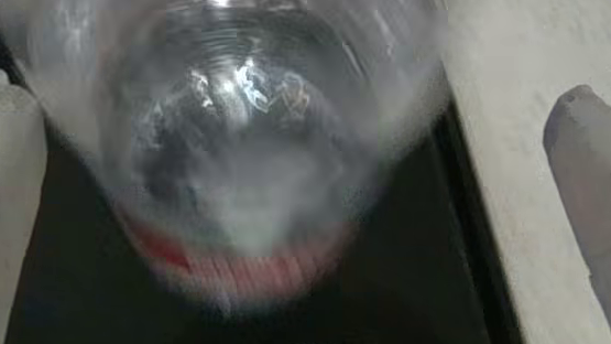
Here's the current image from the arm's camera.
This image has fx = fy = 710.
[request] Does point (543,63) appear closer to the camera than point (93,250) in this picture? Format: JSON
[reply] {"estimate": false}
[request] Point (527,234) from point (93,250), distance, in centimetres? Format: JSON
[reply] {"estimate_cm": 12.8}
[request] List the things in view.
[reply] Clear container, black surface, pale surface, two gripper fingers
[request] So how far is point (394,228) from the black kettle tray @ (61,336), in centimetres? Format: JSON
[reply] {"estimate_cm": 10.0}
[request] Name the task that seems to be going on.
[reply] Possibly picking up or placing a clear container
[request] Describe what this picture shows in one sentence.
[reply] A blurry, clear container with a red and whitish band near its lower end is seen close up over a black surface, with pale surfaces beside it and grey gripper fingers at the left and right edges.
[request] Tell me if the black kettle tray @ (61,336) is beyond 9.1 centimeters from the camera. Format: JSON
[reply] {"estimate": true}
